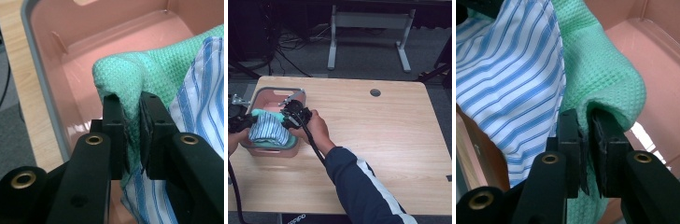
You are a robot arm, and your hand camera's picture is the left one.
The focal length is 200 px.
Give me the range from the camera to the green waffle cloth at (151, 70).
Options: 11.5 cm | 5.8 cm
11.5 cm
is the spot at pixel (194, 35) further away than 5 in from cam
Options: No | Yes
Yes
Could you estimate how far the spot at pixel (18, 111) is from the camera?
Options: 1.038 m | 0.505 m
1.038 m
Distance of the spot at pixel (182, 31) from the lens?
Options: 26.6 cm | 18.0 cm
26.6 cm
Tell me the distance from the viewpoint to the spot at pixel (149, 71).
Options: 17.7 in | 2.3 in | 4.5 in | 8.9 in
4.5 in
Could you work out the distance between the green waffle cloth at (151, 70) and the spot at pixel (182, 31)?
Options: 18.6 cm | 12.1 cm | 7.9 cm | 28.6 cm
18.6 cm
